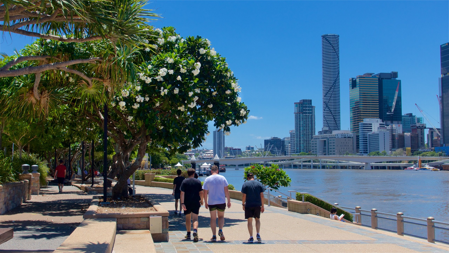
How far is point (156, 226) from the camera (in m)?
8.102
